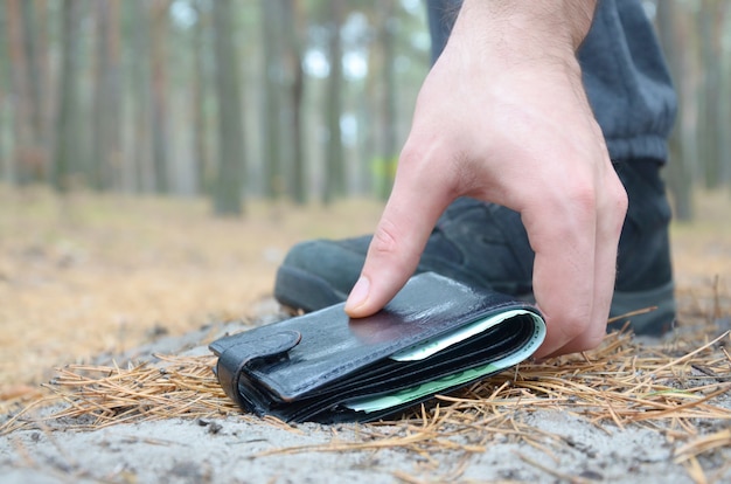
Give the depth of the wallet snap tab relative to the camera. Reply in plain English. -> As far as I can tell, the wallet snap tab is 324 mm from the camera.
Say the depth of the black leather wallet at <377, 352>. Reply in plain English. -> The black leather wallet at <377, 352> is at a depth of 319 mm.
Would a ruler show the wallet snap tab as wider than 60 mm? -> nope
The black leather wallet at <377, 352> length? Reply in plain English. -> Lengthwise, the black leather wallet at <377, 352> comes in at around 109 mm.
